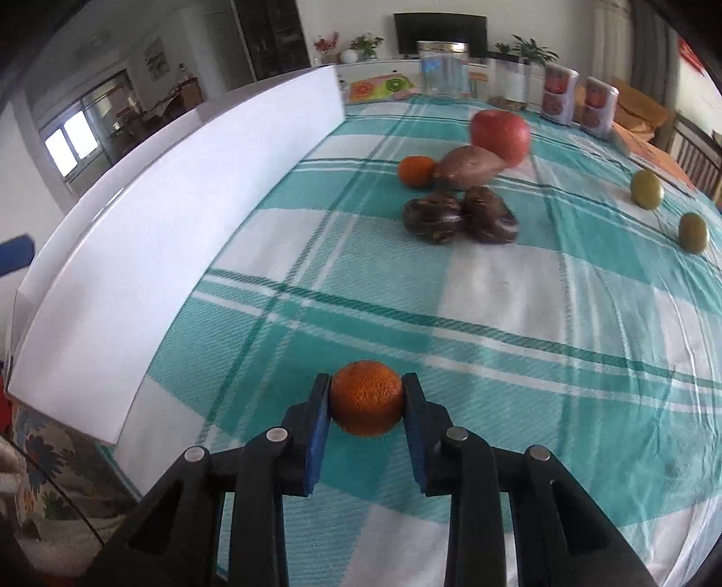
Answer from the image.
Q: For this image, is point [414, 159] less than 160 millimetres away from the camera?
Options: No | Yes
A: No
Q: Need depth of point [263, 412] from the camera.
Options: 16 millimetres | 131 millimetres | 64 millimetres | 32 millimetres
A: 131 millimetres
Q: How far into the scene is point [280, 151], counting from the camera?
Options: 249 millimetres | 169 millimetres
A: 249 millimetres
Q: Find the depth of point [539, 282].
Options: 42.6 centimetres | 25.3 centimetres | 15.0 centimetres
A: 15.0 centimetres
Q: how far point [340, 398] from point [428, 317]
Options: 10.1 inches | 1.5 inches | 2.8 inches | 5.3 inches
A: 2.8 inches
